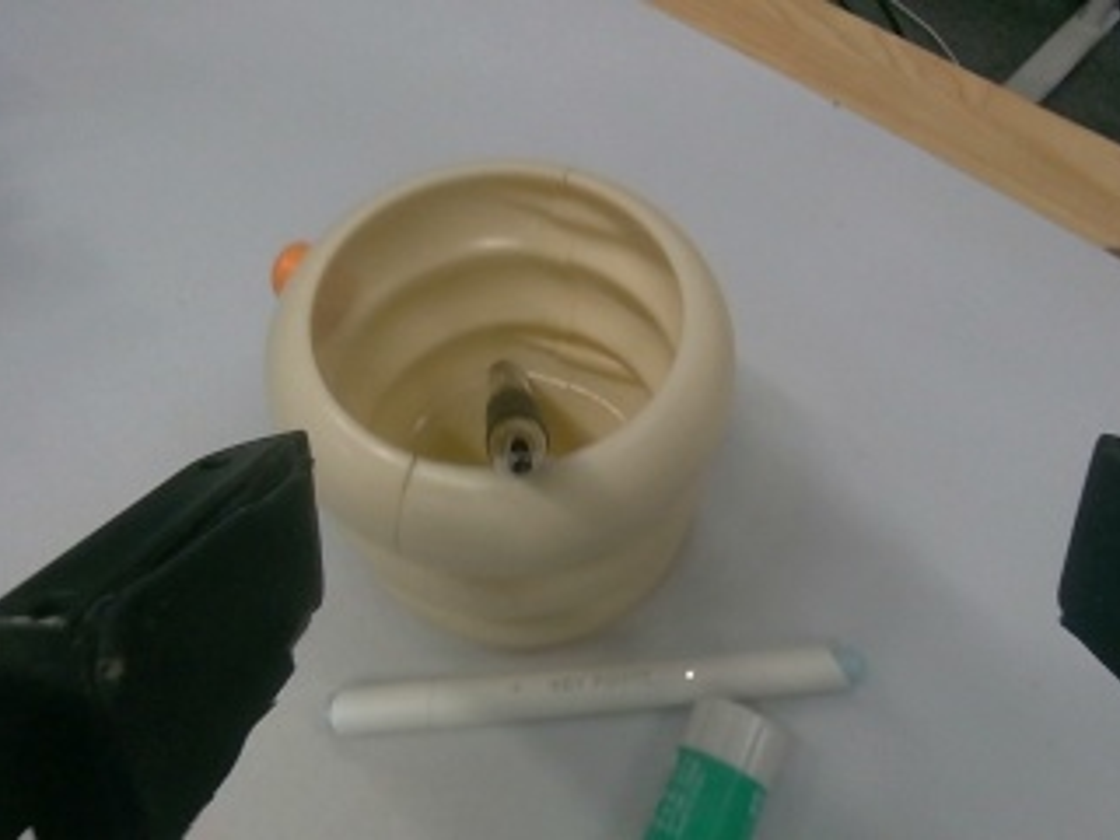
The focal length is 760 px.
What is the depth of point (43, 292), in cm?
27.6
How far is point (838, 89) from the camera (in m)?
0.38
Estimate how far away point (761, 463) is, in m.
0.25
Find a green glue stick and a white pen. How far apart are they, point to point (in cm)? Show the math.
Green glue stick: pixel (733, 747), depth ≈ 18.8 cm
White pen: pixel (456, 701), depth ≈ 20.3 cm
Offset in the image plane ≈ 7.2 cm
Depth offset = 20.3 - 18.8 = 1.5 cm
Total distance = sqrt(offset in the image plane^2 + depth offset^2) = sqrt(7.2^2 + 1.5^2) = 7.4 cm
